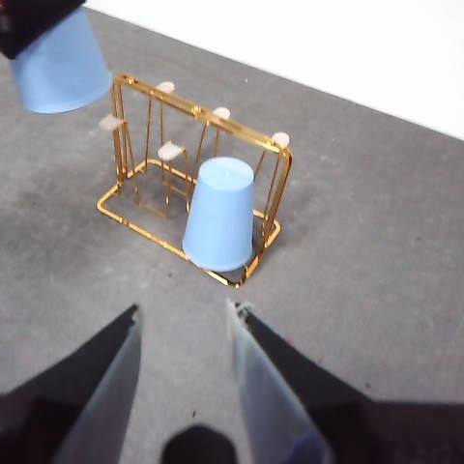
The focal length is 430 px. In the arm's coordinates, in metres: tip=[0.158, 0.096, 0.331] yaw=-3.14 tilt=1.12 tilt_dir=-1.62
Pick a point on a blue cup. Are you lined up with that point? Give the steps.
Blue cup: pixel (217, 244)
Going straight down, the gripper lands: below the image
Gap right in the image ≈ 0.050 m
Gap up in the image ≈ 0.233 m
Image right, in the arm's axes = (cos(yaw), sin(yaw)) = (cos(-3.14), sin(-3.14)) = (-1.000, -0.002)
Image up, in the arm's axes = (-sin(yaw), cos(yaw)) = (0.002, -1.000)
Move = gap right × image right + gap up × image up = 0.050 × (-1.000, -0.002) + 0.233 × (0.002, -1.000) = (-0.050, -0.233) m
Target = tip + move = (0.158, 0.096) + (-0.050, -0.233) = (0.108, -0.137) m
Distance to move = √((-0.050)² + (-0.233)²) = 0.238 m
Lined up (within 0.02 m)? 0.238 ≥ 0.02, so no
